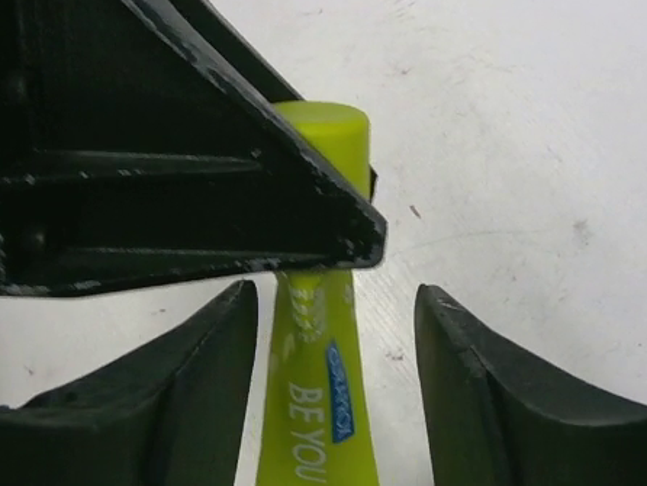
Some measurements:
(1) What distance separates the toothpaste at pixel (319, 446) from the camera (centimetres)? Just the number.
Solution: 16.3
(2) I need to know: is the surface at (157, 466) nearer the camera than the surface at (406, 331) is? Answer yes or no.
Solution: yes
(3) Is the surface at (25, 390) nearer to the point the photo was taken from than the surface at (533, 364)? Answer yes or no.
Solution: no
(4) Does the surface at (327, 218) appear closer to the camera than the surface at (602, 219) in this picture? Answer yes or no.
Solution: yes
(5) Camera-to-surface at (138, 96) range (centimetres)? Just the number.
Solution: 10.9
